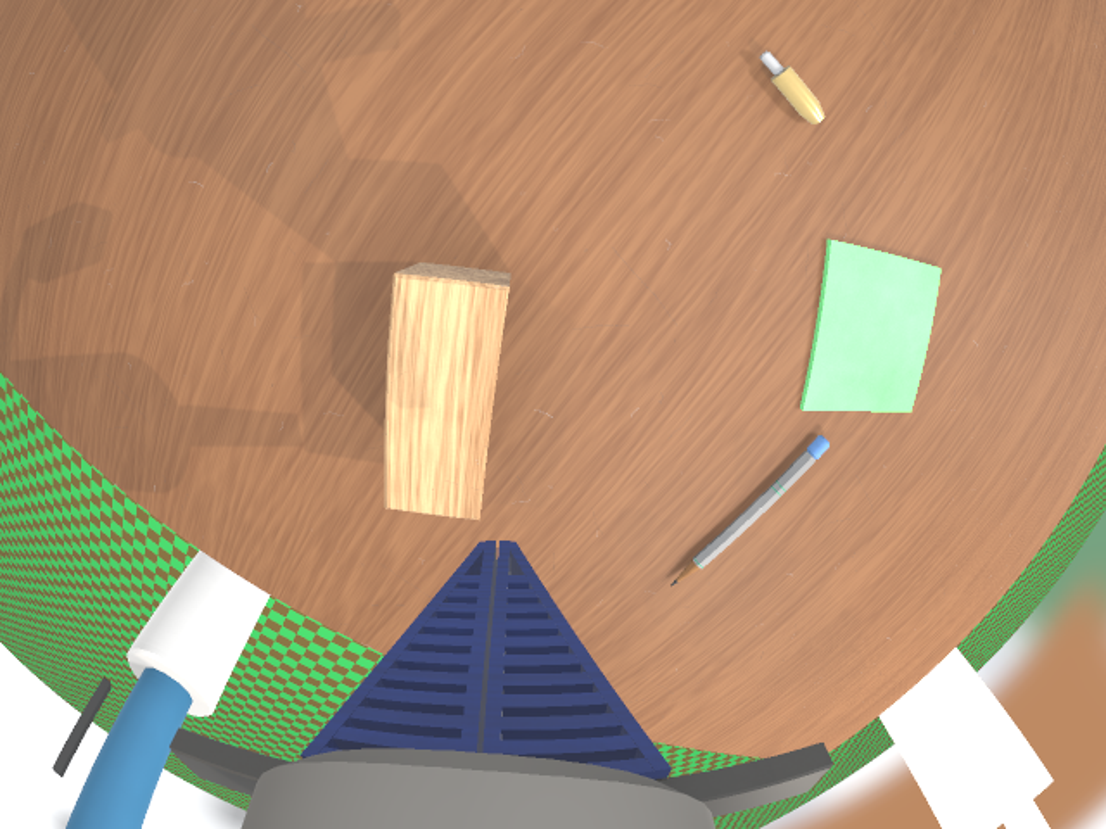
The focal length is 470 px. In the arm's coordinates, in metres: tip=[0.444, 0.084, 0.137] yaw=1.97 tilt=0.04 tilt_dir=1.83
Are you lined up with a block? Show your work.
Block: pixel (441, 386)
Spot straight below the gripper: (503, 432)
Offset right in the picture ≈ -0.018 m
Offset up in the picture ≈ 0.038 m
Picture right, in the arm's axes = (cos(yaw), sin(yaw)) = (cos(1.97), sin(1.97)) = (-0.389, 0.921)
Picture up, in the arm's axes = (-sin(yaw), cos(yaw)) = (-0.921, -0.389)
Move = offset right × picture right + offset up × picture up = -0.018 × (-0.389, 0.921) + 0.038 × (-0.921, -0.389) = (-0.028, -0.031) m
Target = tip + move = (0.444, 0.084) + (-0.028, -0.031) = (0.416, 0.053) m
Length of the move = √((-0.028)² + (-0.031)²) = 0.042 m
Lined up (within 0.02 m)? 0.042 ≥ 0.02, so no
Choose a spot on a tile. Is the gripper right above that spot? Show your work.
Tile: pixel (870, 330)
Spot straight below the gripper: (503, 432)
Offset right in the picture ≈ 0.180 m
Offset up in the picture ≈ 0.052 m
Picture right, in the arm's axes = (cos(yaw), sin(yaw)) = (cos(1.97), sin(1.97)) = (-0.389, 0.921)
Picture up, in the arm's axes = (-sin(yaw), cos(yaw)) = (-0.921, -0.389)
Move = offset right × picture right + offset up × picture up = 0.180 × (-0.389, 0.921) + 0.052 × (-0.921, -0.389) = (-0.118, 0.146) m
Target = tip + move = (0.444, 0.084) + (-0.118, 0.146) = (0.326, 0.230) m
Length of the move = √((-0.118)² + 0.146²) = 0.188 m
Lined up (within 0.02 m)? 0.188 ≥ 0.02, so no
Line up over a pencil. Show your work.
Pencil: pixel (756, 508)
Spot straight below the gripper: (503, 432)
Offset right in the picture ≈ 0.128 m
Offset up in the picture ≈ -0.044 m
Picture right, in the arm's axes = (cos(yaw), sin(yaw)) = (cos(1.97), sin(1.97)) = (-0.389, 0.921)
Picture up, in the arm's axes = (-sin(yaw), cos(yaw)) = (-0.921, -0.389)
Move = offset right × picture right + offset up × picture up = 0.128 × (-0.389, 0.921) + (-0.044) × (-0.921, -0.389) = (-0.009, 0.135) m
Target = tip + move = (0.444, 0.084) + (-0.009, 0.135) = (0.435, 0.219) m
Length of the move = √((-0.009)² + 0.135²) = 0.135 m
Lined up before the move (within 0.02 m)? 0.135 ≥ 0.02, so no
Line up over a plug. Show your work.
Plug: pixel (794, 90)
Spot straight below the gripper: (503, 432)
Offset right in the picture ≈ 0.120 m
Offset up in the picture ≈ 0.156 m
Picture right, in the arm's axes = (cos(yaw), sin(yaw)) = (cos(1.97), sin(1.97)) = (-0.389, 0.921)
Picture up, in the arm's axes = (-sin(yaw), cos(yaw)) = (-0.921, -0.389)
Move = offset right × picture right + offset up × picture up = 0.120 × (-0.389, 0.921) + 0.156 × (-0.921, -0.389) = (-0.190, 0.050) m
Target = tip + move = (0.444, 0.084) + (-0.190, 0.050) = (0.254, 0.134) m
Length of the move = √((-0.190)² + 0.050²) = 0.196 m
Lined up before the move (within 0.02 m)? 0.196 ≥ 0.02, so no
